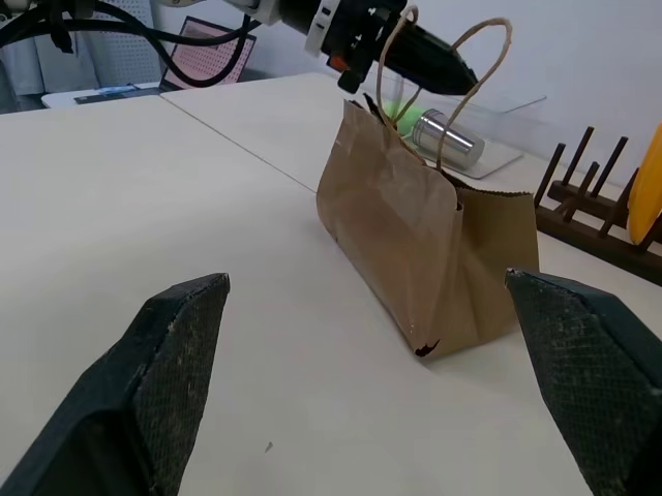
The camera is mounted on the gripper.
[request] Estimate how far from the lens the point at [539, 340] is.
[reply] roughly 9 cm
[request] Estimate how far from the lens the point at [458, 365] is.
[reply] roughly 28 cm
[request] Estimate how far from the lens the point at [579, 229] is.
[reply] roughly 43 cm
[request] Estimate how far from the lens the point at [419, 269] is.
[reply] roughly 27 cm
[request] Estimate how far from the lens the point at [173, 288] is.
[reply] roughly 9 cm
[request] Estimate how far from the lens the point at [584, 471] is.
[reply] roughly 7 cm
